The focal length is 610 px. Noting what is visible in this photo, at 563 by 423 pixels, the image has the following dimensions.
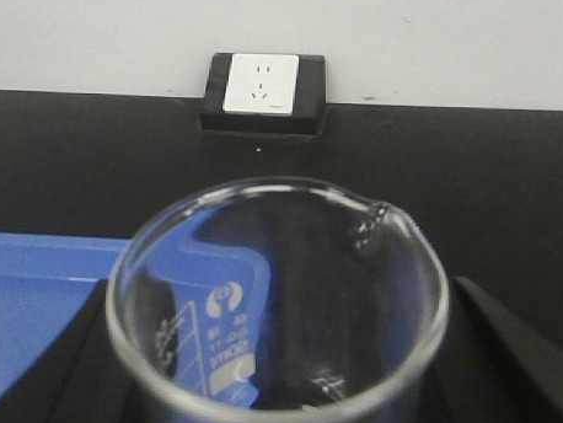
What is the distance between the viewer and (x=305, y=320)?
0.339 feet

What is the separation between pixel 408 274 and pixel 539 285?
449 millimetres

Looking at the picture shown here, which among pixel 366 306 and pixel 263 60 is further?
pixel 263 60

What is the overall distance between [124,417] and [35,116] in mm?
789

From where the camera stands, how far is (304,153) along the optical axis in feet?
2.28

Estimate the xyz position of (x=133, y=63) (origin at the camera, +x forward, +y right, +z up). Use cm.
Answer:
(81.2, -20.0, 20.1)

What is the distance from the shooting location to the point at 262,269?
12.5 cm

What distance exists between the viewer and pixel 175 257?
115 mm

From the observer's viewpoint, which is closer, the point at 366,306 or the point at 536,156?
the point at 366,306

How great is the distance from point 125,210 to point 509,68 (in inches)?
18.95

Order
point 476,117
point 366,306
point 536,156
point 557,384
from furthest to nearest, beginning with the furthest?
point 476,117 → point 536,156 → point 366,306 → point 557,384

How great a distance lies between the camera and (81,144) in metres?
0.73

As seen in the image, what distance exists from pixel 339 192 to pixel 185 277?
3.5cm

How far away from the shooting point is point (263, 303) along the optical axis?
10.9cm

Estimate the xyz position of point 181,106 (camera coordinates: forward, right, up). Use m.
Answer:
(0.798, -0.133, 0.140)

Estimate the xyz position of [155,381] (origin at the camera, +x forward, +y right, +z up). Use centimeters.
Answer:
(8.6, -1.7, -2.3)

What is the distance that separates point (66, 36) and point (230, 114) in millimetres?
268

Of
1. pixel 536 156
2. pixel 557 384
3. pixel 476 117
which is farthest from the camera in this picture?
pixel 476 117

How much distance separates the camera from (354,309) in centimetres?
11.9

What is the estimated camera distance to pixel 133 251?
0.11 metres

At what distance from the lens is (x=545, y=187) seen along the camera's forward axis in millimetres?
621

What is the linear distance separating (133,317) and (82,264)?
17.71 inches
